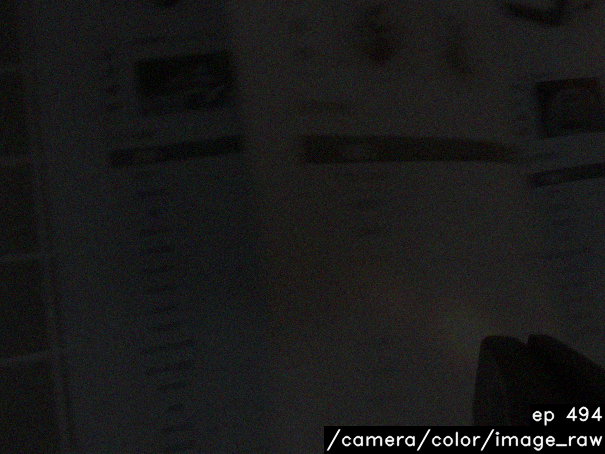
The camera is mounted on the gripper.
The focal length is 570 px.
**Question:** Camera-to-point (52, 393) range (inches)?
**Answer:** 9.1

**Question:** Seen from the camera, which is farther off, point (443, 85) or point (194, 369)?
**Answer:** point (443, 85)

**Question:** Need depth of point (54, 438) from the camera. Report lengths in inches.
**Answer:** 9.0

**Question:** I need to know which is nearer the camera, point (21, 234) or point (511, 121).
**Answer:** point (21, 234)

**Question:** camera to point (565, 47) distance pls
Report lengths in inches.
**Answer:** 12.8

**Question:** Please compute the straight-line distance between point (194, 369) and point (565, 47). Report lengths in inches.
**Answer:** 10.5

